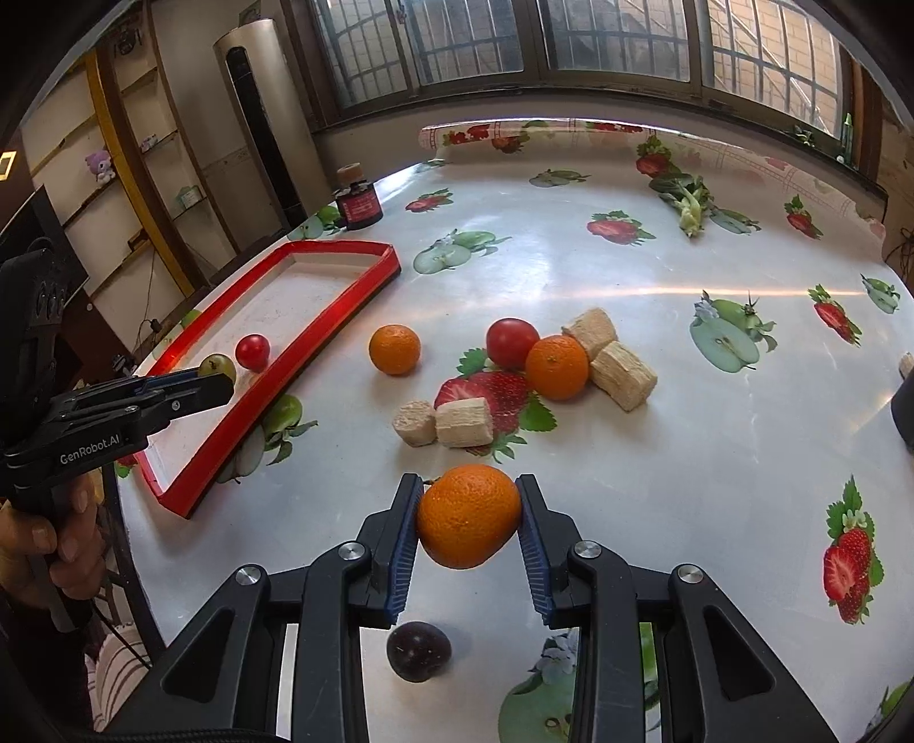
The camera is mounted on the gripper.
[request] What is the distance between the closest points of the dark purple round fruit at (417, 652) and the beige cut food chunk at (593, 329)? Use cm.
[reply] 16.3
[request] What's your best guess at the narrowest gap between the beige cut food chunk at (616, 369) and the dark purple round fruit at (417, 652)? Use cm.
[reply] 14.8
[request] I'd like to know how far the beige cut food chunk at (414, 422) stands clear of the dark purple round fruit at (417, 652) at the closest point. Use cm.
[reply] 9.8
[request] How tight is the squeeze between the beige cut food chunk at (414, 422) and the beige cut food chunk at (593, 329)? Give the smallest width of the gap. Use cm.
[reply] 8.8
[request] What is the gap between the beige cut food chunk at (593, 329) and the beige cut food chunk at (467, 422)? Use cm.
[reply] 6.4
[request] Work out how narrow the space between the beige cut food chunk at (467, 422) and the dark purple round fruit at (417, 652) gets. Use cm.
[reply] 9.3
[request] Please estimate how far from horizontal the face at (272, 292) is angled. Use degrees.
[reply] 1
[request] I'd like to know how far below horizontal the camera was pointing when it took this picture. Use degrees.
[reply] 47
